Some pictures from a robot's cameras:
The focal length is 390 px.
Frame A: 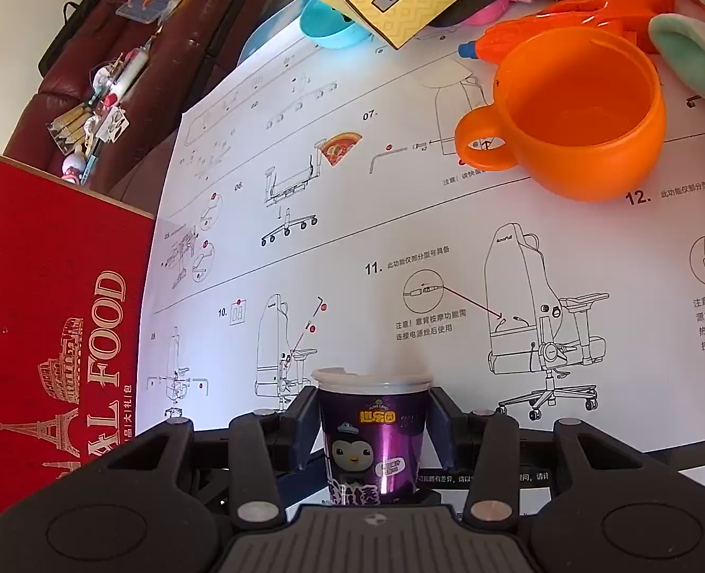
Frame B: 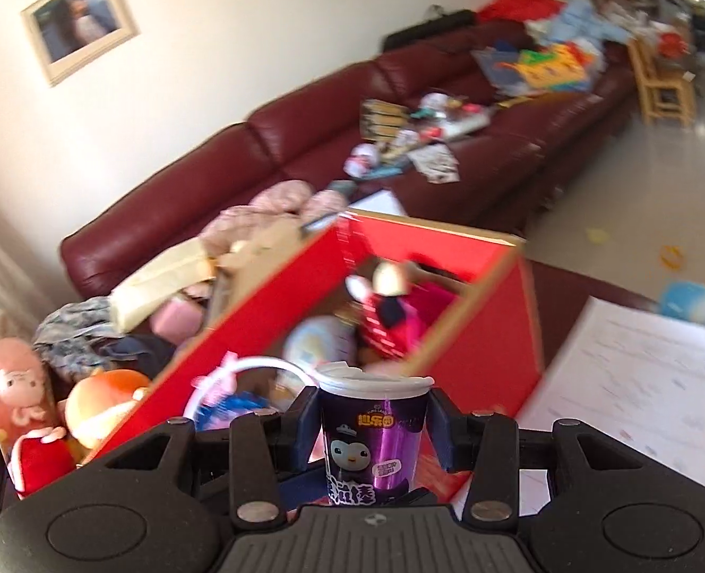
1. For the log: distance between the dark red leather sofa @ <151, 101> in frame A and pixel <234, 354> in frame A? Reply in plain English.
Around 117.5 cm, point to point.
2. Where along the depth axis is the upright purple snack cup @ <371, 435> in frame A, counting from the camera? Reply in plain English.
Roughly 12.2 cm from the viewpoint.
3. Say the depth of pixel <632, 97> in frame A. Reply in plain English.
Pixel <632, 97> in frame A sits about 11.6 cm away.
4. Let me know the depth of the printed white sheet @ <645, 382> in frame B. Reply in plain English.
36.8 cm.
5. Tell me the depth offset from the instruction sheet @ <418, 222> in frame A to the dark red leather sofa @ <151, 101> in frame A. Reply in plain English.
86.5 cm.
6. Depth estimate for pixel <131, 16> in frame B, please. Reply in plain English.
That's 121.1 cm.
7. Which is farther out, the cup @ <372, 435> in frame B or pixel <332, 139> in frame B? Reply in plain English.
Pixel <332, 139> in frame B sits farther back.
